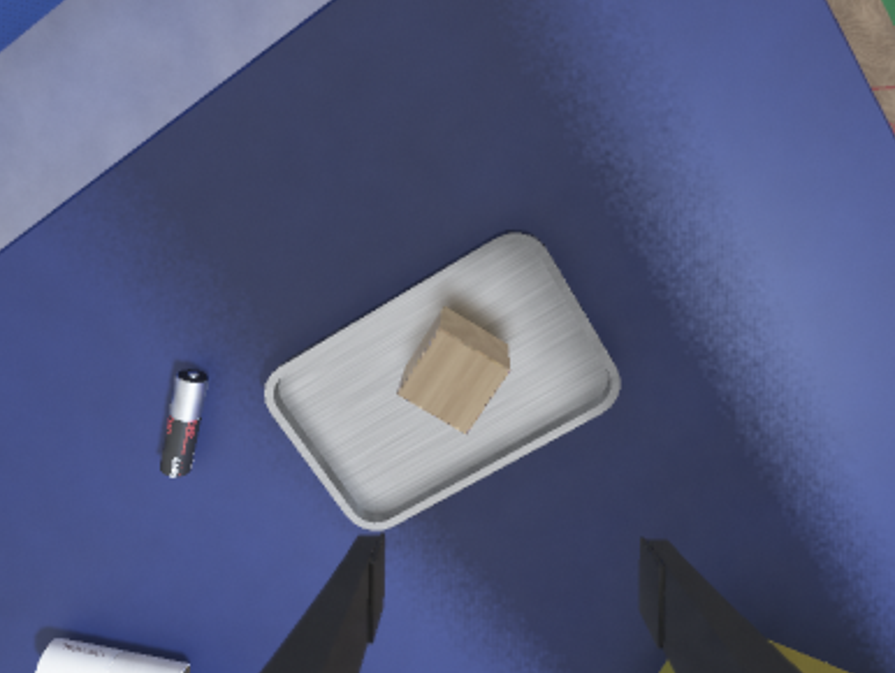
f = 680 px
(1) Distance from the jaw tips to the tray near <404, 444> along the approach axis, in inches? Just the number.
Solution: 6.6
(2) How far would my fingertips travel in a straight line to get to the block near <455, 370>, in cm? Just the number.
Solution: 12.6
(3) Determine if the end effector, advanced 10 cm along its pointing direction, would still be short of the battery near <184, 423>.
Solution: Yes.
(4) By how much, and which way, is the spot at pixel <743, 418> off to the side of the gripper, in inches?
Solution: 4.7 to the right
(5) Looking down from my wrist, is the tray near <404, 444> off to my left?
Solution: Yes.
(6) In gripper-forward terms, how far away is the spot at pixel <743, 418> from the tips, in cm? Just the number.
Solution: 16.5
